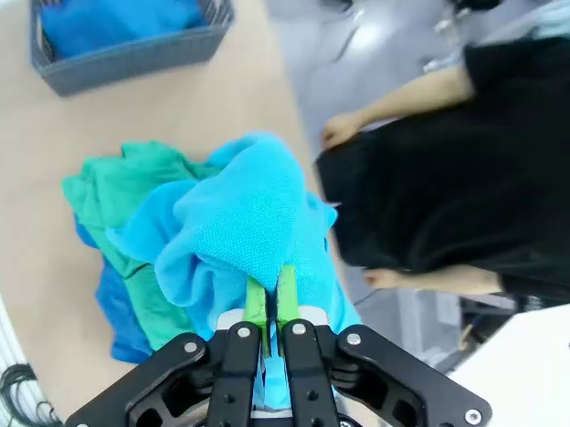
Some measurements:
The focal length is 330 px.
checking depth order, the spot at (23, 348) or the spot at (243, 317) nearer the camera?
Answer: The spot at (243, 317)
farther from camera: the spot at (486, 111) or the spot at (515, 321)?
Answer: The spot at (515, 321)
Give the depth of the spot at (396, 11) relative to the camera. A rough figure will do.
Answer: 1827 mm
Does the spot at (428, 208) fall at a range of less than 200 mm from the camera? Yes or no?
Answer: No
